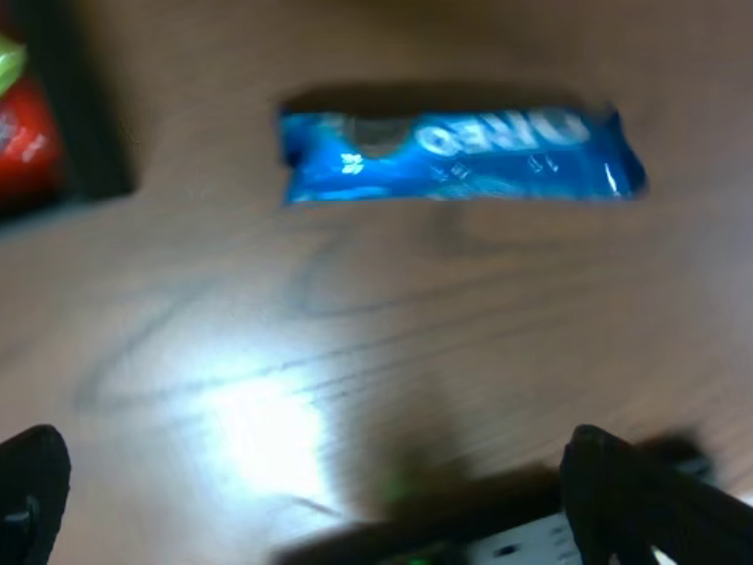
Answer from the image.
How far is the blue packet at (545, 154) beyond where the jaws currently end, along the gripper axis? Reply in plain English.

Roughly 7.1 in ahead of the tips.

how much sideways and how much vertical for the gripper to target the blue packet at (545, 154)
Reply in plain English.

Just 4.4 in to the right and 0.9 in up.

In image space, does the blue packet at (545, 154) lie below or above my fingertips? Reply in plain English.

The blue packet at (545, 154) appears above the fingertips in the camera image.

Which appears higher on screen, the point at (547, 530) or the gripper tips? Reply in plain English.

The gripper tips are higher in the image.

